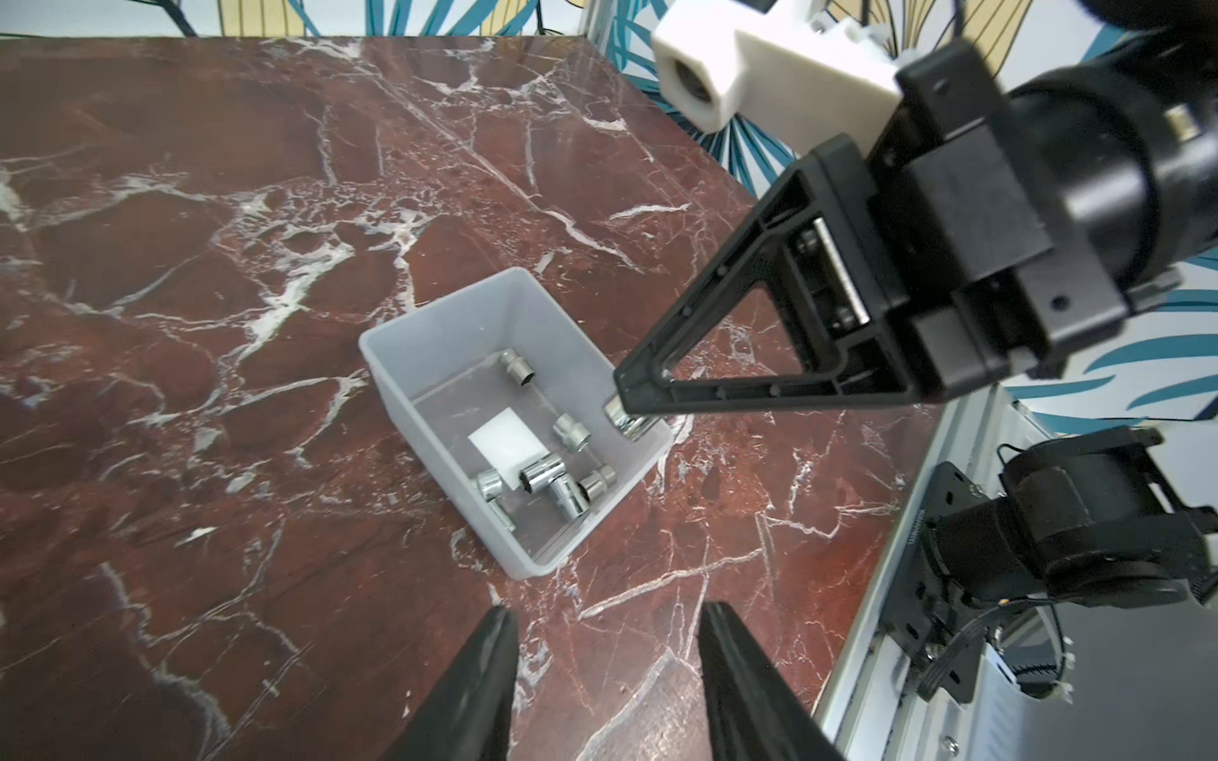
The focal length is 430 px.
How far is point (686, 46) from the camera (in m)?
0.139
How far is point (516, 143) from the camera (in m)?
0.468
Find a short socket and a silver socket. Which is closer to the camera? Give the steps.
Short socket: at (547, 466), depth ≈ 26.9 cm
Silver socket: at (522, 373), depth ≈ 30.4 cm
Depths: 26.9 < 30.4
Closer to the camera: short socket
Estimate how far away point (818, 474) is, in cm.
37.1
